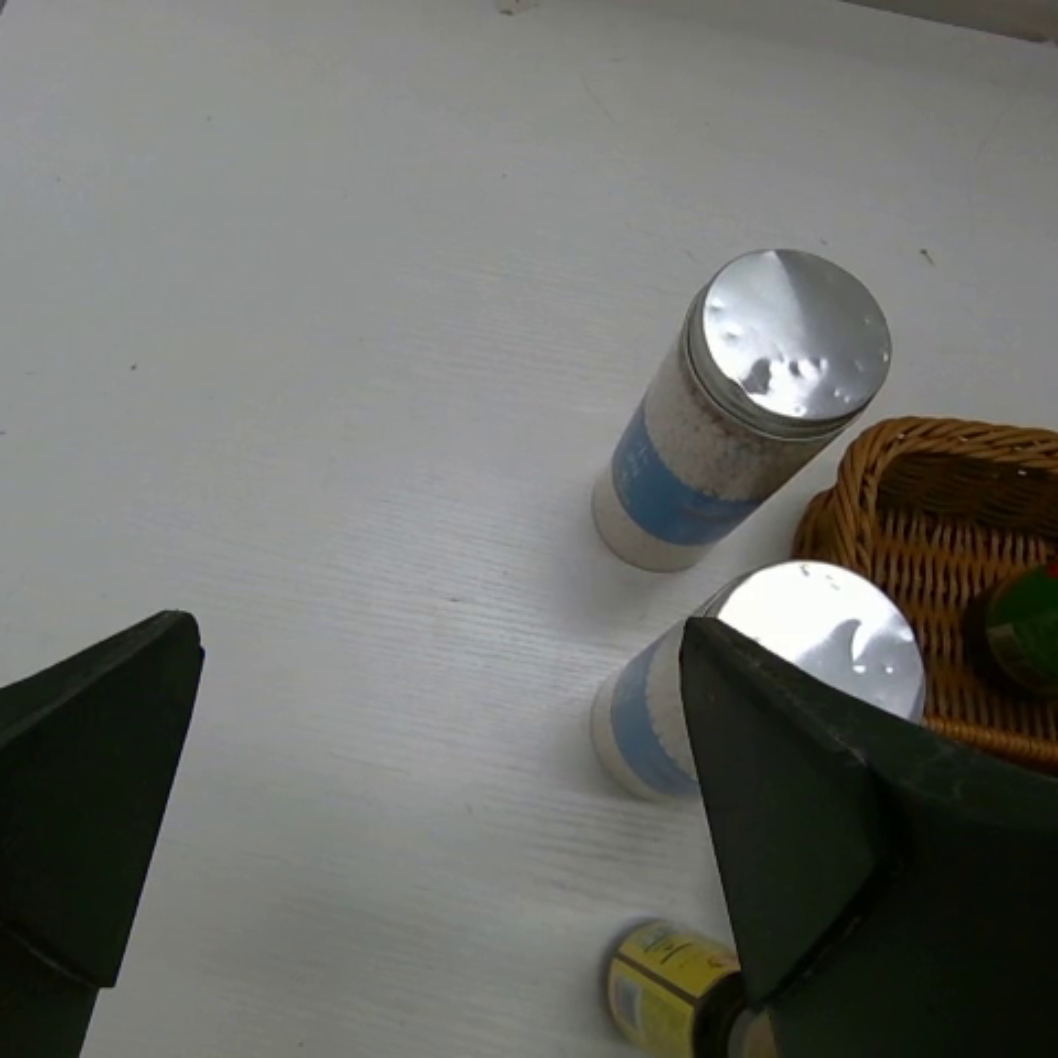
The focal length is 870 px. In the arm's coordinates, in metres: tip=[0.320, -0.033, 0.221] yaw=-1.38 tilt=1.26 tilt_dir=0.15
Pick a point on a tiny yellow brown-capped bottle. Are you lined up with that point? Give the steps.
Tiny yellow brown-capped bottle: at (675, 997)
Going straight down, the gripper lands at: (403, 768)
Error right in the image ≈ 0.080 m
Error up in the image ≈ -0.073 m
Image right, in the arm's axes = (cos(yaw), sin(yaw)) = (cos(-1.38), sin(-1.38)) = (0.190, -0.982)
Image up, in the arm's axes = (-sin(yaw), cos(yaw)) = (0.982, 0.190)
Move = error right × image right + error up × image up = 0.080 × (0.190, -0.982) + (-0.073) × (0.982, 0.190) = (-0.056, -0.092) m
Goal = tip + move = (0.320, -0.033) + (-0.056, -0.092) = (0.264, -0.125) m
Distance to move = √((-0.056)² + (-0.092)²) = 0.108 m
Lined up (within 0.02 m)? 0.108 ≥ 0.02, so no
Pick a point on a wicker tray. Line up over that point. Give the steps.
Wicker tray: at (940, 505)
Going straight down, the gripper lands at: (403, 768)
Error right in the image ≈ 0.231 m
Error up in the image ≈ 0.111 m
Image right, in the arm's axes = (cos(yaw), sin(yaw)) = (cos(-1.38), sin(-1.38)) = (0.190, -0.982)
Image up, in the arm's axes = (-sin(yaw), cos(yaw)) = (0.982, 0.190)
Move = error right × image right + error up × image up = 0.231 × (0.190, -0.982) + 0.111 × (0.982, 0.190) = (0.153, -0.206) m
Goal = tip + move = (0.320, -0.033) + (0.153, -0.206) = (0.473, -0.239) m
Distance to move = √(0.153² + (-0.206)²) = 0.257 m
Lined up before the move (within 0.02 m)? 0.257 ≥ 0.02, so no
